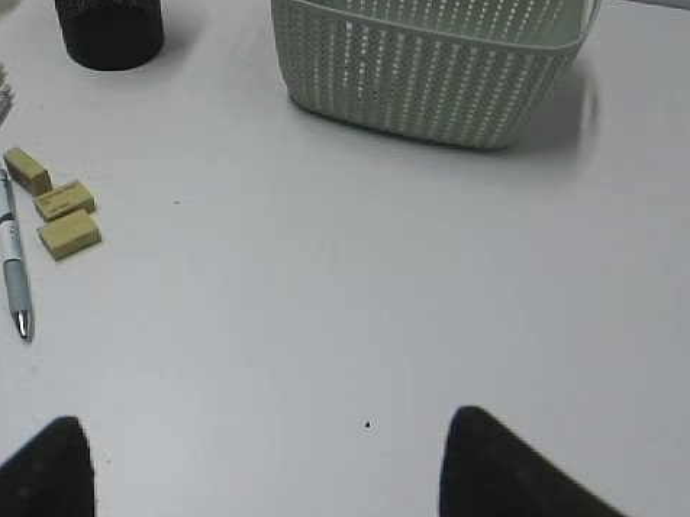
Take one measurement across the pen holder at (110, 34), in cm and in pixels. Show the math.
True size ≈ 7.4 cm
Opposite edges: (63, 34), (164, 34)
Size in pixels = 164 - 63 = 101 px
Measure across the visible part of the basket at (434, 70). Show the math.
True size ≈ 18.0 cm
Opposite edges: (281, 73), (564, 73)
Size in pixels = 564 - 281 = 283 px
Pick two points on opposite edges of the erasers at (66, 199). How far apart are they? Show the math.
True size ≈ 3.3 cm
Opposite edges: (37, 206), (90, 195)
Size in pixels = √((90 - 37)² + (206 - 195)²) = 54 px
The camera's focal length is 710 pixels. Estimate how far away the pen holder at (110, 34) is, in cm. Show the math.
Distance = focal length × true size / size in pixels = 710 × 7.4 / 101 = 52.0 cm
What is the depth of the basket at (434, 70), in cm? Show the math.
Distance = focal length × true size / size in pixels = 710 × 18.0 / 283 = 45.2 cm
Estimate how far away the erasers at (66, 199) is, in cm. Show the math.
Distance = focal length × true size / size in pixels = 710 × 3.3 / 54 = 43.4 cm
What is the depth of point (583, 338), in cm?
40.2
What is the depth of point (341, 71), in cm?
46.1
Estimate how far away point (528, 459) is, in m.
0.100
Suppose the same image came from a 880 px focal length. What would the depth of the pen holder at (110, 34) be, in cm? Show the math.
Distance = focal length × true size / size in pixels = 880 × 7.4 / 101 = 64.5 cm
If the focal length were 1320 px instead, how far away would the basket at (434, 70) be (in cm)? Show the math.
Distance = focal length × true size / size in pixels = 1320 × 18.0 / 283 = 84.0 cm
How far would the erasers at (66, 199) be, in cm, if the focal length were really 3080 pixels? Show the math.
Distance = focal length × true size / size in pixels = 3080 × 3.3 / 54 = 188.2 cm
